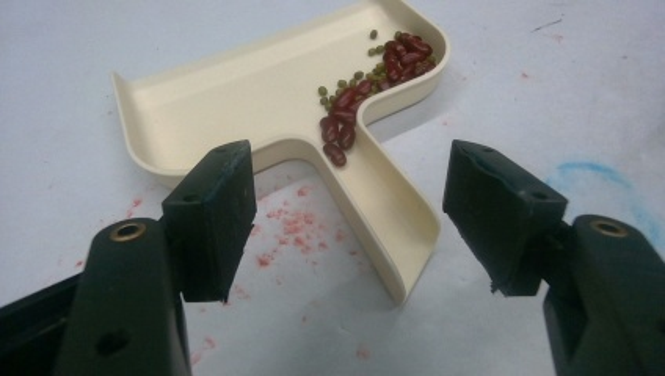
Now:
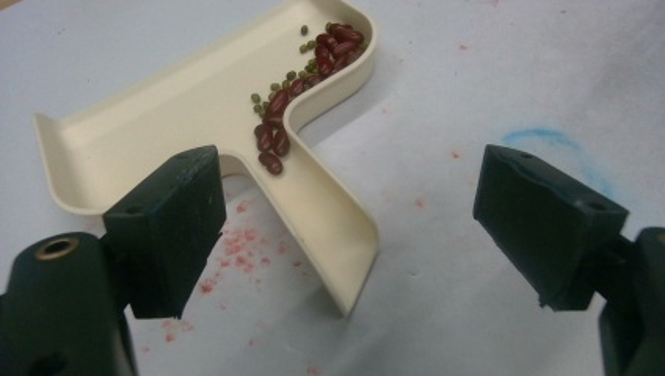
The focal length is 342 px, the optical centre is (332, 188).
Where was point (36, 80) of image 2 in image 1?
[107, 40]
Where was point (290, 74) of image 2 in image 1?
[358, 74]
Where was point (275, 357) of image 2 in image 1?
[327, 336]
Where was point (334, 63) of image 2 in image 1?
[402, 71]
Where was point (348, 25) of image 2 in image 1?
[418, 37]
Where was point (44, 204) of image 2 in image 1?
[109, 159]
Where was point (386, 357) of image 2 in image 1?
[433, 352]
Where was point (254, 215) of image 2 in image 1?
[314, 201]
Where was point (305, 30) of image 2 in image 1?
[374, 34]
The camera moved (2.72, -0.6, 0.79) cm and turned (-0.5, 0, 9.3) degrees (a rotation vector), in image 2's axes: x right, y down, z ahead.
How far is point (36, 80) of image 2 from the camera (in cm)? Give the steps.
In image 1: (107, 40)
Lens distortion: small
Corrected for the turn = (107, 40) rotated by (0.5, 0, -9.3) degrees = (85, 75)
Parallax in x = 85 - 36 = 49 px
Pixels from centre = 85 - 332 = -247 px
Depth = (focal length * move right - pixels from centre * move ahead) / parallax = (342 * 2.72 - (-247) * 0.79) / 49 = (930.24 - (-195.13)) / 49 = 1125.37 / 49 = 23.0 cm
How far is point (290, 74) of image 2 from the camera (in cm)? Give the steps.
In image 1: (358, 74)
Lens distortion: small
Corrected for the turn = (358, 74) rotated by (0.5, 0, -9.3) degrees = (339, 68)
Parallax in x = 339 - 290 = 49 px
Pixels from centre = 339 - 332 = 7 px
Depth = (focal length * move right - pixels from centre * move ahead) / parallax = (342 * 2.72 - 7 * 0.79) / 49 = (930.24 - 5.53) / 49 = 924.71 / 49 = 18.9 cm
